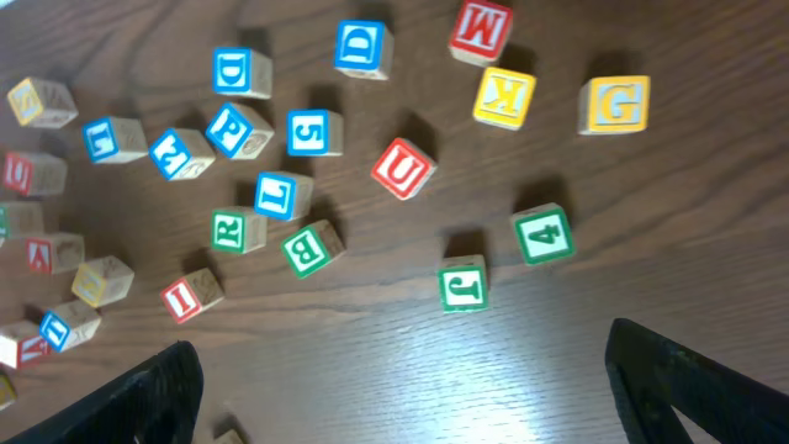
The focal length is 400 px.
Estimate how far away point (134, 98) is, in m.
0.340
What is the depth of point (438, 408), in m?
0.309
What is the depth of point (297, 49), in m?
0.299
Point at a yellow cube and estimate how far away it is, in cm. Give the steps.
Position in the image: (506, 93)
Opposite edges: (497, 125), (511, 71)
Size in the image = sqrt((511 - 497)^2 + (125 - 71)^2) = 56 px
Actual size ≈ 3.2 cm
Distance = focal length * actual size / size in the image = 400 * 3.2 / 56 = 22.9 cm
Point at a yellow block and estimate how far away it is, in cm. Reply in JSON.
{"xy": [89, 285], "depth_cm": 34.2}
